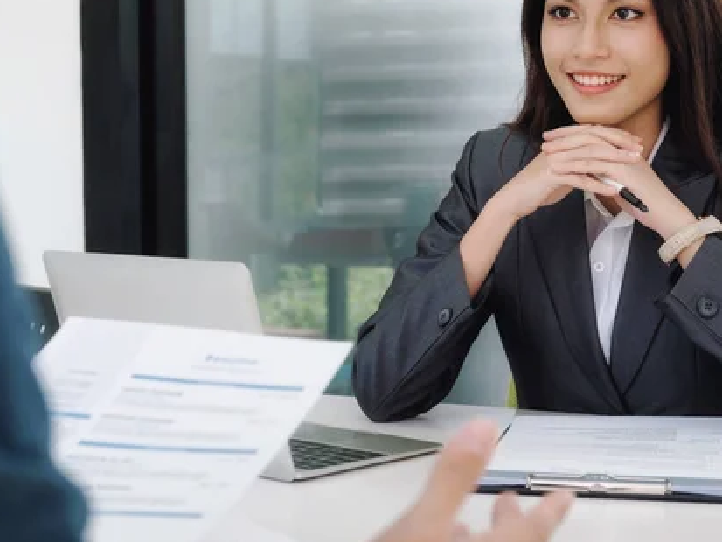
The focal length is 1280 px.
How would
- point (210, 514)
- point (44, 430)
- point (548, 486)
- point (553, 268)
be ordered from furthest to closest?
point (553, 268)
point (548, 486)
point (210, 514)
point (44, 430)

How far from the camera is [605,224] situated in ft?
6.37

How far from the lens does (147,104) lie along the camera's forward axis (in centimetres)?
330

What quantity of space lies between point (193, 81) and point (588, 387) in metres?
1.79

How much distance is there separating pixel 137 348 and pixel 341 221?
2226mm

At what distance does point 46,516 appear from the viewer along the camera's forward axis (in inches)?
13.4

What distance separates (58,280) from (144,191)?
1868mm

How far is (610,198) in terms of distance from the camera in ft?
6.40

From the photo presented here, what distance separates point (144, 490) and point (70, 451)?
122 mm

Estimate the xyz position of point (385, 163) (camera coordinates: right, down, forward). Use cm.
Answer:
(6, -26, 311)

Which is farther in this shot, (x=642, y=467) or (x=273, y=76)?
(x=273, y=76)

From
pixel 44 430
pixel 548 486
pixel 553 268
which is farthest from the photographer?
pixel 553 268

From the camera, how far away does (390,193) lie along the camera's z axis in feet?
10.2

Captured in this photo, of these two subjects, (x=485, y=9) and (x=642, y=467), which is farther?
(x=485, y=9)

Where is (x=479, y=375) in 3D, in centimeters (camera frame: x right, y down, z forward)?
(28, 24, 301)

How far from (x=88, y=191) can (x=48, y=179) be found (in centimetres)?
14

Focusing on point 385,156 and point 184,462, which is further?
point 385,156

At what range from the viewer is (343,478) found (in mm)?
1399

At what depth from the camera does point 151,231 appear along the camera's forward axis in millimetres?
3330

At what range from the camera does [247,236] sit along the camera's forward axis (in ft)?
10.8

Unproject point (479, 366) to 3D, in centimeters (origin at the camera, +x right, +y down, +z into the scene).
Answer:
(28, 22, 301)

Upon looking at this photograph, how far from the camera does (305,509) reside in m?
1.27

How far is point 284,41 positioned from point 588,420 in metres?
1.86
